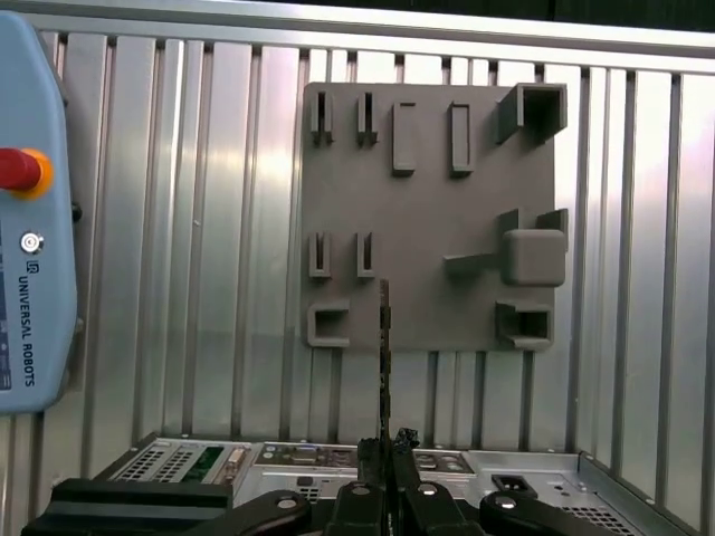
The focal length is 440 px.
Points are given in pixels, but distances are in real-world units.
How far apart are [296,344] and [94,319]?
0.539 feet

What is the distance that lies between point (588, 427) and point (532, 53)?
318mm

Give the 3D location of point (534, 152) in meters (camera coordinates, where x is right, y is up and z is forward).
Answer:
(0.147, 0.100, 0.363)

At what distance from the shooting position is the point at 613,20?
1.25 meters

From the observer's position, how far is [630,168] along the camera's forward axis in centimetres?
37.2

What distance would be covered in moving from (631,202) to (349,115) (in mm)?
249

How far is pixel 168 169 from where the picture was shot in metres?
0.36

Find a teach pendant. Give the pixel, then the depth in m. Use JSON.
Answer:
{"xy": [28, 223], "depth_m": 0.314}

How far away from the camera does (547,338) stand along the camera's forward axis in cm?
32.4

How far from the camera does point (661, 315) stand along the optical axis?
1.213 feet

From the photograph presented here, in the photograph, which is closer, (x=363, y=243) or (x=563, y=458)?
(x=363, y=243)

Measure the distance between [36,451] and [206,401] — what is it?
140 mm

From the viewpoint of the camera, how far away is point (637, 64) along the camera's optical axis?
37.3cm

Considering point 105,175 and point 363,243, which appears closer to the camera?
point 363,243

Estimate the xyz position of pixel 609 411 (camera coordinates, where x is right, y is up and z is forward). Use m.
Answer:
(0.212, -0.115, 0.367)

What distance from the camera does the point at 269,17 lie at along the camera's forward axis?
0.36 metres

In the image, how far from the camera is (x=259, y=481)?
0.927 ft
